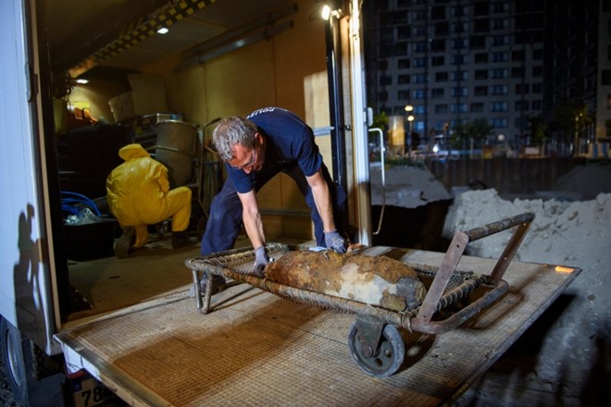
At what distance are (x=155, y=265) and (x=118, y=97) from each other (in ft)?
15.7

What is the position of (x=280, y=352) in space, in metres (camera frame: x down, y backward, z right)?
(0.75, -1.89, -0.13)

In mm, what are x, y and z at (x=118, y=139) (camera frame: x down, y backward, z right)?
(-1096, -6441, -3178)

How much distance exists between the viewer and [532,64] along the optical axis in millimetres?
64000

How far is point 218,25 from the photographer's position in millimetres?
5699

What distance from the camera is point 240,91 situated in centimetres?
589

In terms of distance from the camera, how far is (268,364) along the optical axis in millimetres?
1766

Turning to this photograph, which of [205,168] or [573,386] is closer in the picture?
[573,386]

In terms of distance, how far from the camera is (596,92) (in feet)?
132

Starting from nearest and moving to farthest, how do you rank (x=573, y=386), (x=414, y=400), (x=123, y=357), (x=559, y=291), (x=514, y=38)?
(x=414, y=400)
(x=123, y=357)
(x=559, y=291)
(x=573, y=386)
(x=514, y=38)

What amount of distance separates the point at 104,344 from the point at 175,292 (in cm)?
90

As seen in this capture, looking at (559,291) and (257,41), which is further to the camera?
(257,41)

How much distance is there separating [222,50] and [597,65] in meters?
49.4

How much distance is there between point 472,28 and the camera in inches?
2714

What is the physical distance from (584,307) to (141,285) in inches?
178

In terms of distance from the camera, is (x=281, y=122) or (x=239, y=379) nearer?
(x=239, y=379)

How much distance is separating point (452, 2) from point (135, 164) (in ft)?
264

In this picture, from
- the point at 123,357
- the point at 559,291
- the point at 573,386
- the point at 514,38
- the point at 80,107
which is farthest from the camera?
the point at 514,38

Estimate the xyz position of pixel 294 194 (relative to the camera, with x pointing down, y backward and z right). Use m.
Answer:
(-0.12, -5.25, -0.15)

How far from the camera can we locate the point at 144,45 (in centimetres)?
643

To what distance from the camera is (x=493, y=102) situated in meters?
65.8

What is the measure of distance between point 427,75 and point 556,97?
20.8 m

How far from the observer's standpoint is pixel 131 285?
3291 millimetres
